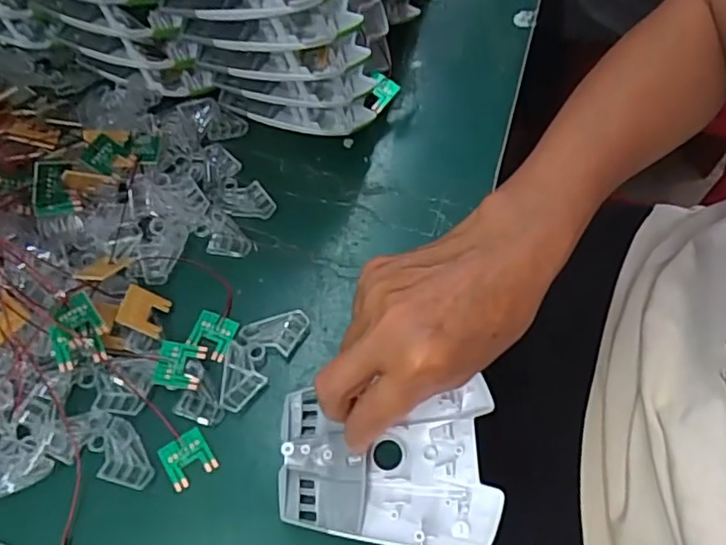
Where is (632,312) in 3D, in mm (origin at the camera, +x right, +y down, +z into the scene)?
(201, 30, 451)

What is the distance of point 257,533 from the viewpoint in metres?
0.316

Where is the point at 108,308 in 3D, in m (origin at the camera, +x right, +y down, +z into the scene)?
(-0.143, 0.020, 0.339)

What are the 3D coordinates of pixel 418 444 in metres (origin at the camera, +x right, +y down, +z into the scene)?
(0.030, 0.092, 0.325)

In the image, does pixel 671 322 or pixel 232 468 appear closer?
pixel 232 468

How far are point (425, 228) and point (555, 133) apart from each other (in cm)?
10.4

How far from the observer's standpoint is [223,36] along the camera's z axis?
35.4 cm

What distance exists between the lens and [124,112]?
1.344ft

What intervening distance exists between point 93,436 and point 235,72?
0.230 m

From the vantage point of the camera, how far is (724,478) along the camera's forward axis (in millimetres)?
344

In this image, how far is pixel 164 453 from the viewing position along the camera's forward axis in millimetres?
326

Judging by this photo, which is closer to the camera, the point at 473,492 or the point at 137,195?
the point at 473,492

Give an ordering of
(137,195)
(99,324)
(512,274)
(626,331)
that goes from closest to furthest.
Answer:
1. (512,274)
2. (99,324)
3. (137,195)
4. (626,331)

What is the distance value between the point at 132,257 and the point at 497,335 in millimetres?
226

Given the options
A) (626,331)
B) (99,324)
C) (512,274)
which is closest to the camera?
(512,274)

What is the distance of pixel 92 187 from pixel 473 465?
0.274m

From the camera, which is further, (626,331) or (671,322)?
(626,331)

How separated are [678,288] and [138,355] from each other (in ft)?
1.093

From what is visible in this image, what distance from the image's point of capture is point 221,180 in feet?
1.318

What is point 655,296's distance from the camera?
403 millimetres

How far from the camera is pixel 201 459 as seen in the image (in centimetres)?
32.5

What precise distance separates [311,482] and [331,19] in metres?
0.260

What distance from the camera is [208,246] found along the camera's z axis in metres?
0.385
